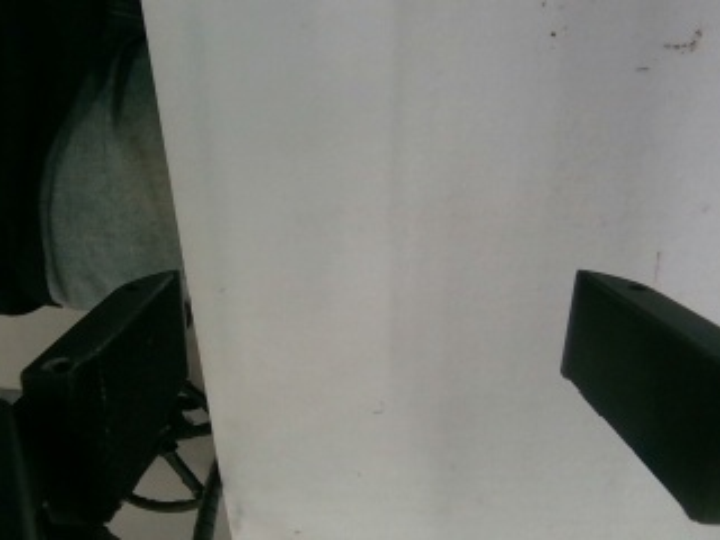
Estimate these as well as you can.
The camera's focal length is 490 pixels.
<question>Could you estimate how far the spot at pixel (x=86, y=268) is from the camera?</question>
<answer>35.0 cm</answer>
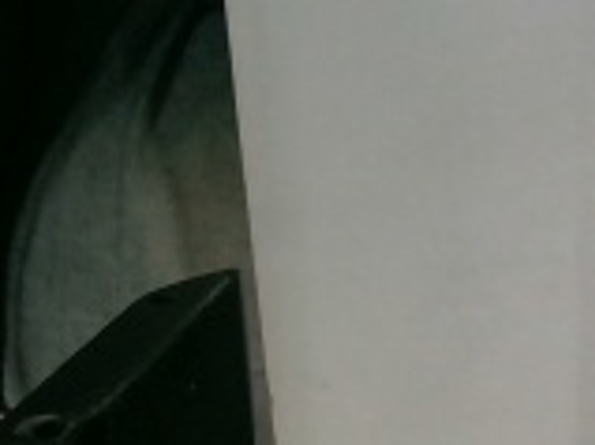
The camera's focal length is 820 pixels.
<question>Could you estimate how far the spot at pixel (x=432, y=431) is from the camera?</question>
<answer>26.3 cm</answer>
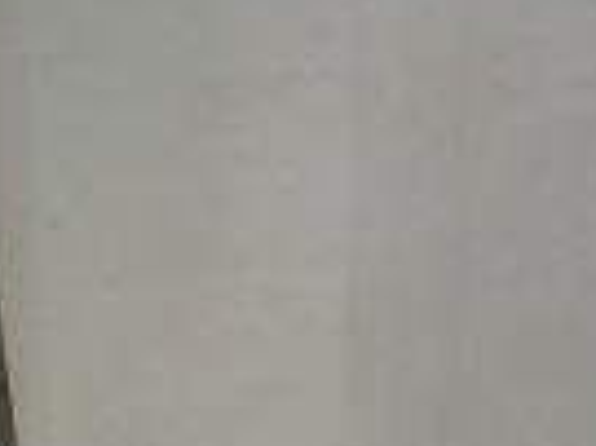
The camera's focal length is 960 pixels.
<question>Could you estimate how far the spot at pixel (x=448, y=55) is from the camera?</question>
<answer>24.8 cm</answer>
